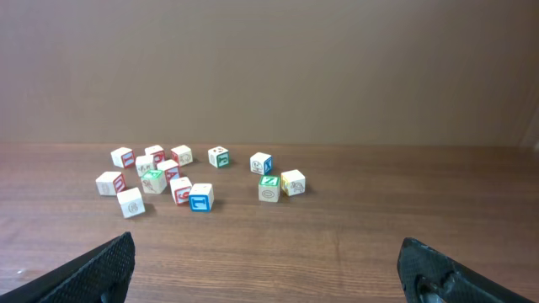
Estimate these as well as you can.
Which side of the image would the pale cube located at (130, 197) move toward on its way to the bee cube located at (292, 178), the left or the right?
right
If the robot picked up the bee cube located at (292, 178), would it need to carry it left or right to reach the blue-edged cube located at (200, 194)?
left
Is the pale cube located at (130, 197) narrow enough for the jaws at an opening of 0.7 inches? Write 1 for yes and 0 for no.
0
